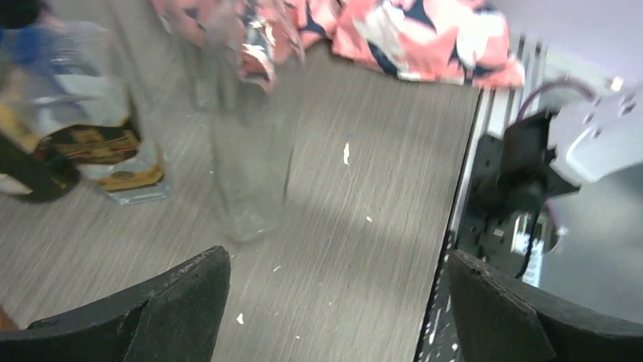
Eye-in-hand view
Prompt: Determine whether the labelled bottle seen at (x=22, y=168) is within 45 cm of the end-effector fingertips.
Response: yes

